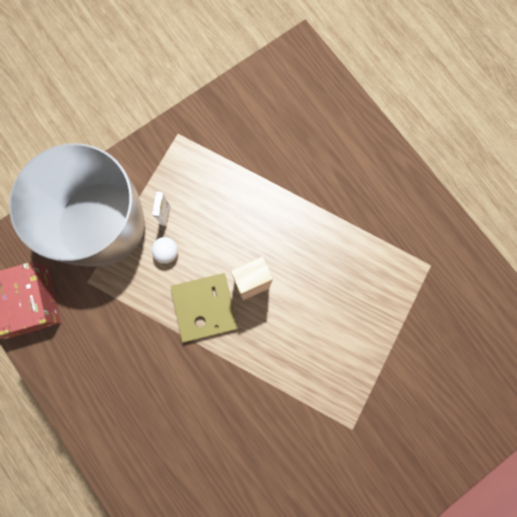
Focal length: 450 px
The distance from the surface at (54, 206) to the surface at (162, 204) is 18.8 cm.
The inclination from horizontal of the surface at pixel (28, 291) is 0°.
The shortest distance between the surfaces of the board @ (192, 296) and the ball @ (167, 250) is 3.8 cm.
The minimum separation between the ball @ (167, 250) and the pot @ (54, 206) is 2.5 cm.
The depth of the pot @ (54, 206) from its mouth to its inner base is 13.3 cm.
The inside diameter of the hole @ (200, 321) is 1.8 cm.
